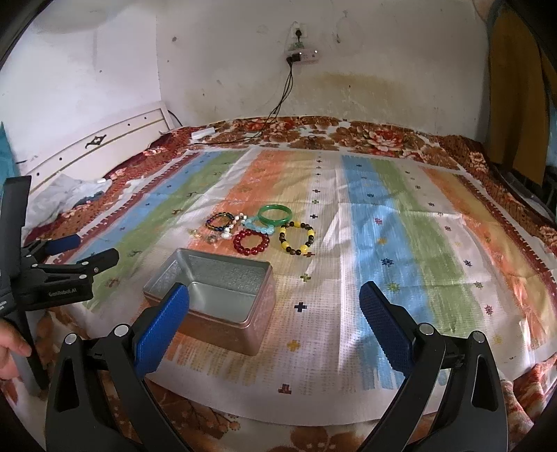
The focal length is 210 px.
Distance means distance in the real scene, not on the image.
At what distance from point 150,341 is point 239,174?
2.100 feet

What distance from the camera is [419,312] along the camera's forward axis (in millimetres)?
241

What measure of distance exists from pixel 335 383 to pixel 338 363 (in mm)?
26

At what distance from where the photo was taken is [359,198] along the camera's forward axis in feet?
1.66

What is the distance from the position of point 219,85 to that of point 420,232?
4.222 ft

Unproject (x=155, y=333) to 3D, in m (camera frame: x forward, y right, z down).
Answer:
(0.070, -0.050, 0.044)

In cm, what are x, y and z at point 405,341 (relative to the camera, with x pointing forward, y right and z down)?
(6.2, 4.8, 4.3)

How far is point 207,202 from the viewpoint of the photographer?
52.7 centimetres

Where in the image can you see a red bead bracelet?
[251,242]

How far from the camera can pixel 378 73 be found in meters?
0.81

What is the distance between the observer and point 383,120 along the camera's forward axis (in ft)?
3.17

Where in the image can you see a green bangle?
(275, 213)

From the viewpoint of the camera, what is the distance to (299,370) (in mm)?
195

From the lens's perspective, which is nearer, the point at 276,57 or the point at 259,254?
the point at 259,254

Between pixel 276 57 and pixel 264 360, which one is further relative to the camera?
pixel 276 57

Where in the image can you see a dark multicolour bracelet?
(219, 221)

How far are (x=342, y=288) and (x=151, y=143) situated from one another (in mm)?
1348

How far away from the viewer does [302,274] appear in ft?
1.06

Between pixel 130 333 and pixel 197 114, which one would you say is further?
pixel 197 114

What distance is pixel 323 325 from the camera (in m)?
0.24
